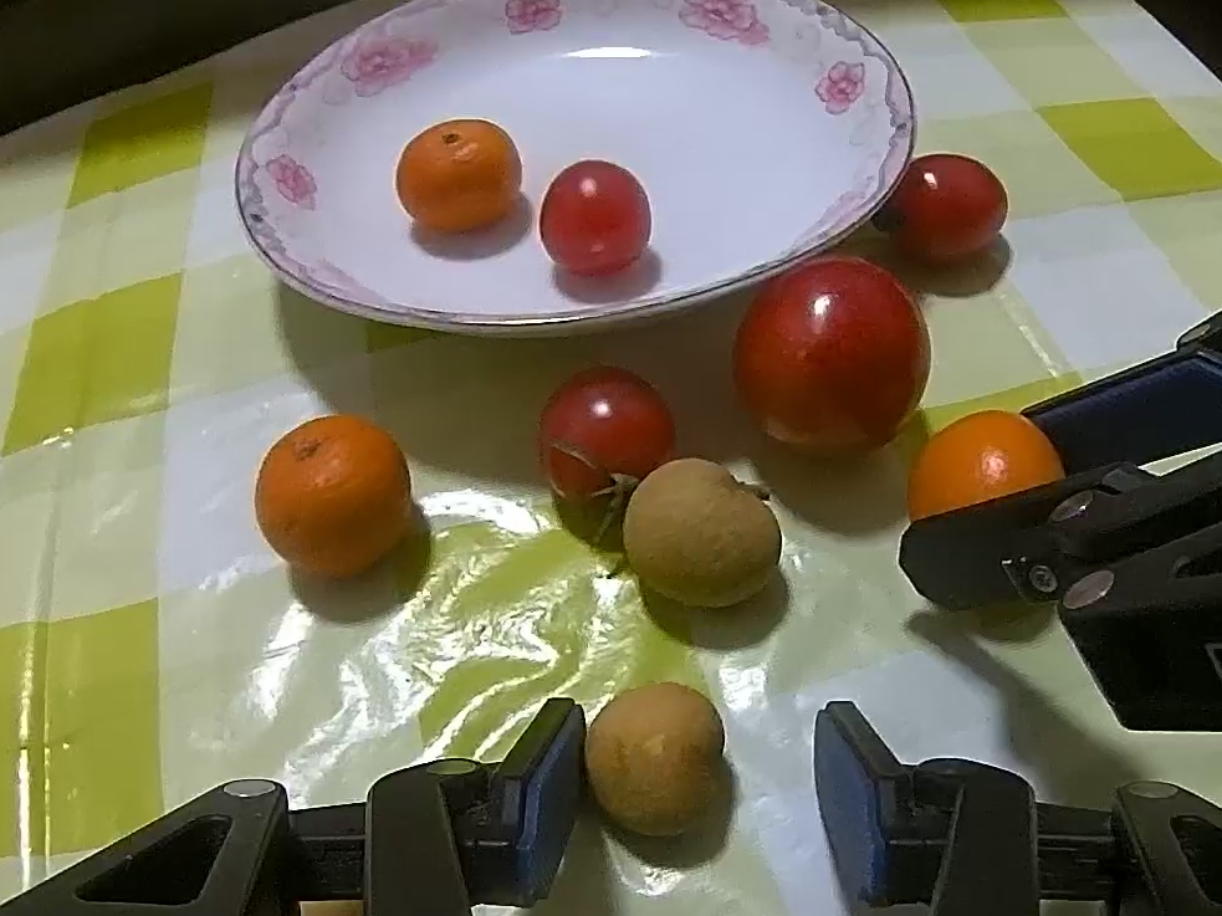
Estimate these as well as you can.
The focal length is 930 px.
Regardless of apparent size in the photo, which is smaller, the cherry tomato at pixel (x=594, y=218) or the big tomato at pixel (x=831, y=352)? -> the cherry tomato
For the brown longan at pixel (x=655, y=760), the stationary target, which direction must the floral plate at pixel (x=840, y=46) be moved horizontally in the image? -> left
The cherry tomato at pixel (x=594, y=218) is the target. Which way does the floral plate at pixel (x=840, y=46) have to move in the image to reach it, right or left? -> left
Relative position in the image: is the cherry tomato at pixel (x=594, y=218) right or left of the big tomato at pixel (x=831, y=352)? -> left
In the wrist camera image, which vertical direction is the brown longan at pixel (x=655, y=760) from the big tomato at pixel (x=831, y=352)? Reply with down or up. -> down
